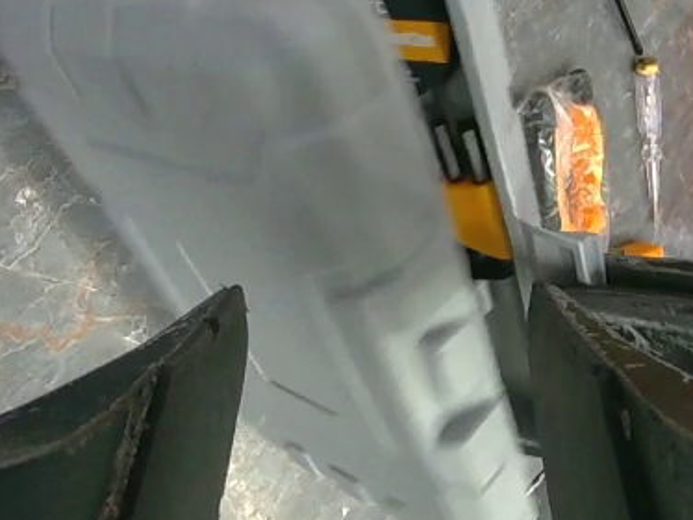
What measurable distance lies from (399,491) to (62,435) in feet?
0.460

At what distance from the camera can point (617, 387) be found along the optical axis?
0.297 feet

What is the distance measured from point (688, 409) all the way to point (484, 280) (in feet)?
0.340

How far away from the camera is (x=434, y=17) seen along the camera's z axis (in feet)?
0.448

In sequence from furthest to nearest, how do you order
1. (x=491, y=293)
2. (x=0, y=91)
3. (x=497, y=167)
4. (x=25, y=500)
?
(x=0, y=91)
(x=491, y=293)
(x=497, y=167)
(x=25, y=500)

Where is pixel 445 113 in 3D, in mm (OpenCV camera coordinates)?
(21, -32, 154)

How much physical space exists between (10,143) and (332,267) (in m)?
0.121

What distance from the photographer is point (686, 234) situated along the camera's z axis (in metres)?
0.563

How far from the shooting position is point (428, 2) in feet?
0.442

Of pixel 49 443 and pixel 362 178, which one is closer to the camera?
pixel 49 443

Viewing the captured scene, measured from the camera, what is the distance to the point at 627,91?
17.19 inches

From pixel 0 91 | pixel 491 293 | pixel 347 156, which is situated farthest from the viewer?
pixel 0 91

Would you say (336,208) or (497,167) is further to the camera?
(497,167)

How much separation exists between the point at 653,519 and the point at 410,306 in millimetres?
81

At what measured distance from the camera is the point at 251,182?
144 mm

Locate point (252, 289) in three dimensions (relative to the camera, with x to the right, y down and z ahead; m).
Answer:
(-0.022, 0.007, 0.174)

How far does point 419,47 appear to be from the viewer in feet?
0.470

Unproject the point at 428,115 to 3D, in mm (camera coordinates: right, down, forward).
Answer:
(18, -32, 156)

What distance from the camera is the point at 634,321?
0.540 feet

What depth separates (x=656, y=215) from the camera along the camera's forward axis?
1.693ft

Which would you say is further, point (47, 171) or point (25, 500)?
point (47, 171)

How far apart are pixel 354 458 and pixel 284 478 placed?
138mm

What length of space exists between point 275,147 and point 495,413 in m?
0.097
